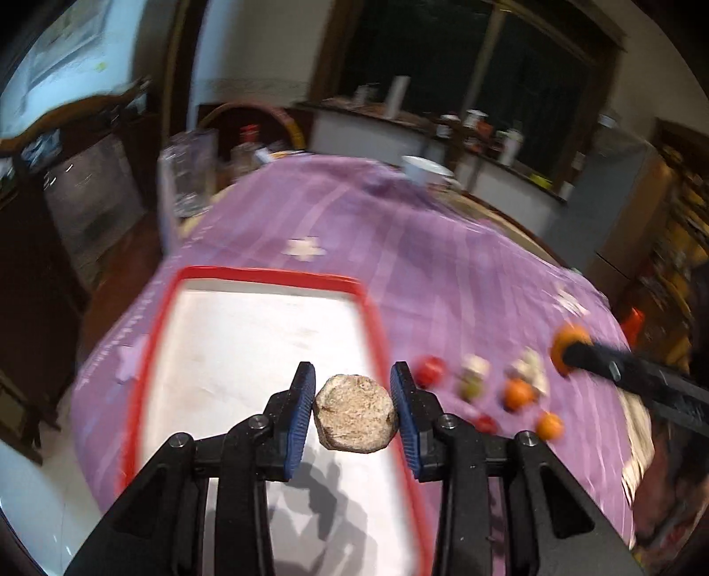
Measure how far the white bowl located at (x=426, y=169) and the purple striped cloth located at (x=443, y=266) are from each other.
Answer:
23.1 centimeters
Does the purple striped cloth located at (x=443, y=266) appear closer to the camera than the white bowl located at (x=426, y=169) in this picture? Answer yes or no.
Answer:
Yes
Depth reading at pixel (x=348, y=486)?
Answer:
17.2 centimeters
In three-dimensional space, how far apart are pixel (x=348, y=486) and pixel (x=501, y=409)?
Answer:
18.8 centimeters
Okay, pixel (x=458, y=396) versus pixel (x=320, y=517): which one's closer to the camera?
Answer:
Pixel (x=320, y=517)
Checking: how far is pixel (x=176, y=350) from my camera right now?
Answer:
21.2 centimeters
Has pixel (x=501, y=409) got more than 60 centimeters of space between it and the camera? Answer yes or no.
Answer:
No
